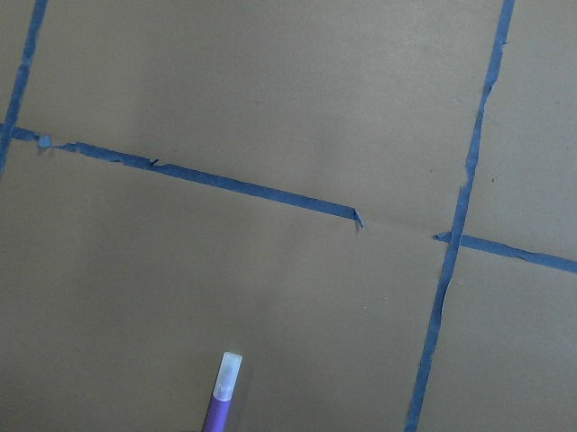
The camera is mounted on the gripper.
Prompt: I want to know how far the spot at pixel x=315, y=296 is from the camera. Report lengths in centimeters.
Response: Looks like 35.8 centimeters.

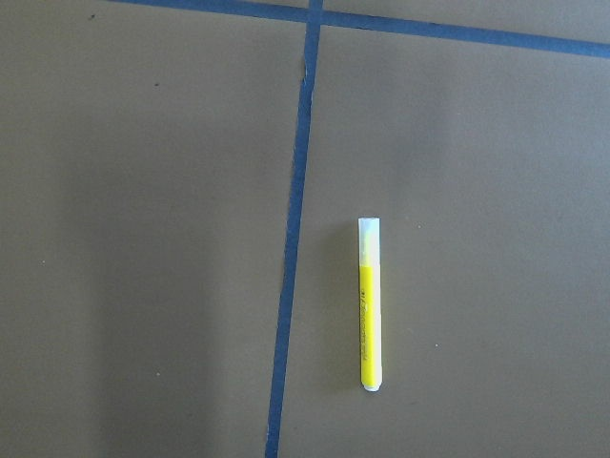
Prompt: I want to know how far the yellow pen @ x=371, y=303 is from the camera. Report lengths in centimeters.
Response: Looks like 33.6 centimeters.

